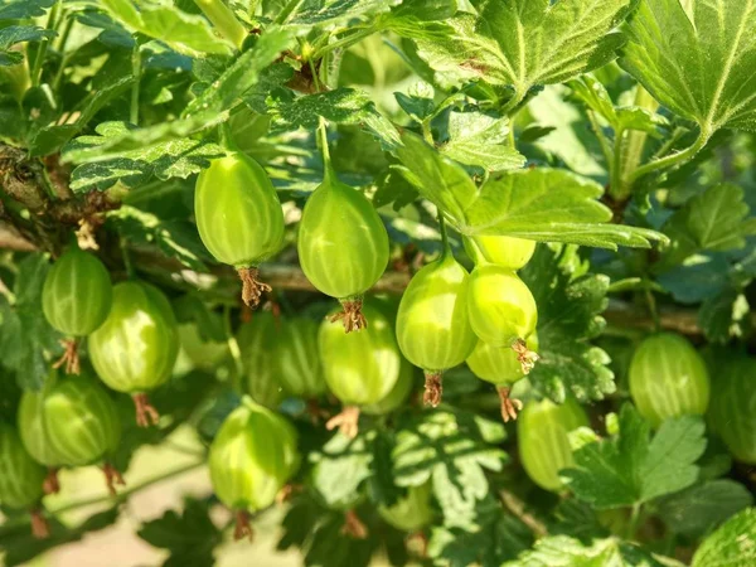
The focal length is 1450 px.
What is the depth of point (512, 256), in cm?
27.3
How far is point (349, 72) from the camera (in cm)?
42.4
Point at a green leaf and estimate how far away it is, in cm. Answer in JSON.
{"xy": [518, 200], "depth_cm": 24.6}
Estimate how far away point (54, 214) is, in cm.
31.5
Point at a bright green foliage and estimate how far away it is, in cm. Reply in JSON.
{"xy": [635, 460], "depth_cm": 32.0}
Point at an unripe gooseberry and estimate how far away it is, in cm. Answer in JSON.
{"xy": [342, 246], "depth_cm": 26.2}
